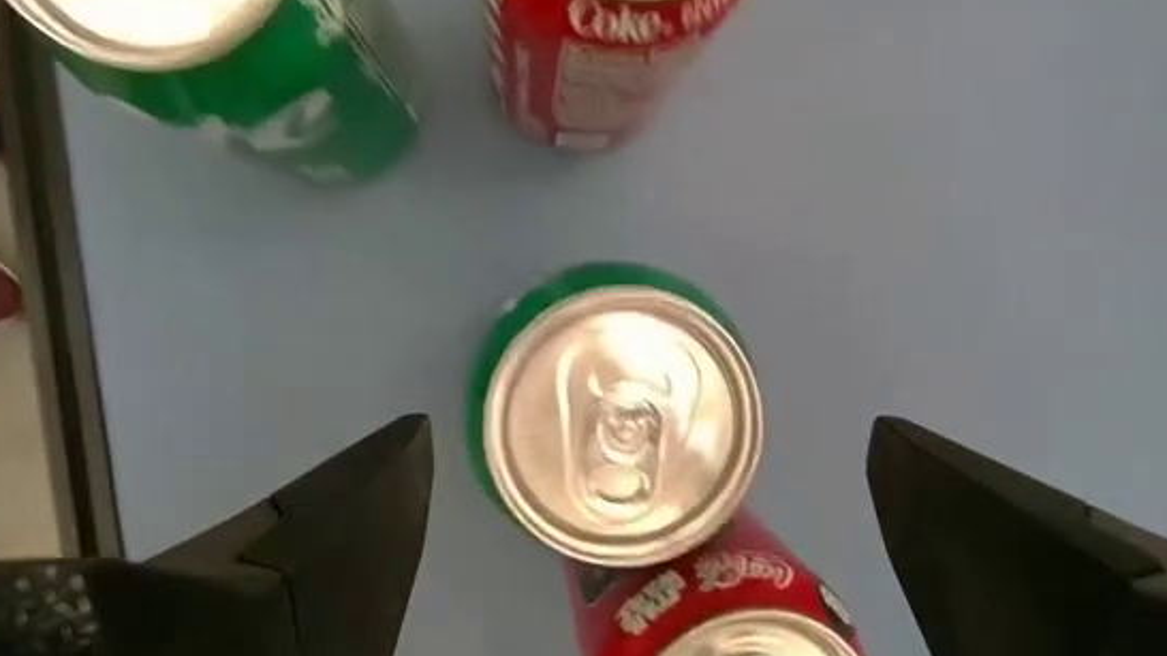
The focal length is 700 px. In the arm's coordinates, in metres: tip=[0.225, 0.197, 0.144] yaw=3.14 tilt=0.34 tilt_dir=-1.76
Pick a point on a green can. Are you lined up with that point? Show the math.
Green can: pixel (620, 424)
Where the gripper would land: (641, 423)
Error right in the image ≈ -0.004 m
Error up in the image ≈ 0.000 m
Image right, in the arm's axes = (cos(yaw), sin(yaw)) = (cos(3.14), sin(3.14)) = (-1.000, 0.002)
Image up, in the arm's axes = (-sin(yaw), cos(yaw)) = (-0.002, -1.000)
Move = error right * image right + error up * image up = -0.004 * (-1.000, 0.002) + 0.000 * (-0.002, -1.000) = (0.004, 0.000) m
Goal = tip + move = (0.225, 0.197) + (0.004, 0.000) = (0.229, 0.197) m
Length of the move = sqrt(0.004^2 + 0.000^2) = 0.004 m
Lined up (within 0.02 m)? 0.004 < 0.02, so yes
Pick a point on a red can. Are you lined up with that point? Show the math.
Red can: pixel (734, 648)
Where the gripper would land: (641, 423)
Error right in the image ≈ 0.019 m
Error up in the image ≈ -0.046 m
Image right, in the arm's axes = (cos(yaw), sin(yaw)) = (cos(3.14), sin(3.14)) = (-1.000, 0.002)
Image up, in the arm's axes = (-sin(yaw), cos(yaw)) = (-0.002, -1.000)
Move = error right * image right + error up * image up = 0.019 * (-1.000, 0.002) + (-0.046) * (-0.002, -1.000) = (-0.019, 0.046) m
Goal = tip + move = (0.225, 0.197) + (-0.019, 0.046) = (0.206, 0.243) m
Length of the move = sqrt((-0.019)^2 + 0.046^2) = 0.050 m
Lined up (within 0.02 m)? 0.050 >= 0.02, so no
